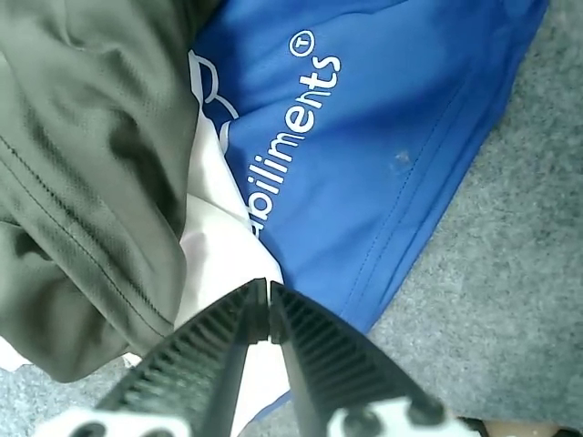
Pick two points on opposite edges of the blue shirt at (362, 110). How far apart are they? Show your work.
True size ≈ 14.1 cm
Endpoints: (211, 22), (464, 171)
Apparent size = √((464 - 211)² + (171 - 22)²) = 294 px
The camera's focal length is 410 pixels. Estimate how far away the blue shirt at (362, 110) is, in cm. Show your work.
Distance = focal length · true size / apparent size = 410 · 14.1 / 294 = 19.7 cm
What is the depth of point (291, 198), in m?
0.21
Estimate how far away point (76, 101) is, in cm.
15.6
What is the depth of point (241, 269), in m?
0.22
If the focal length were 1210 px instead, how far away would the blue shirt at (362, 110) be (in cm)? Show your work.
Distance = focal length · true size / apparent size = 1210 · 14.1 / 294 = 58.0 cm
